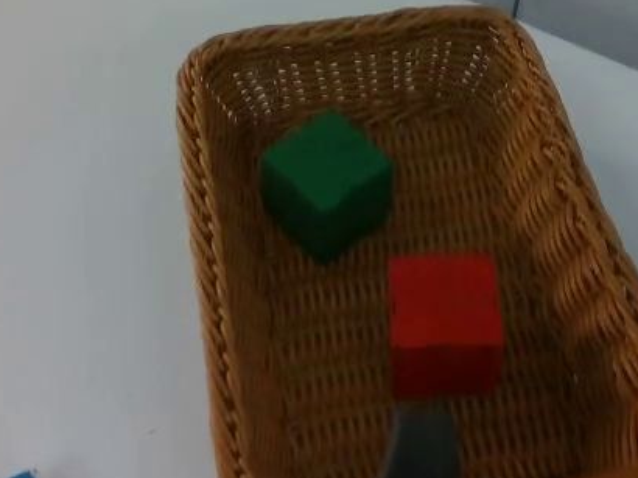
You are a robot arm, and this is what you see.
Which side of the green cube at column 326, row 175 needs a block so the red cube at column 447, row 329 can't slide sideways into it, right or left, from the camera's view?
right
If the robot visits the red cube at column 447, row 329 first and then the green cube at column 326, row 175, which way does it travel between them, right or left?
left
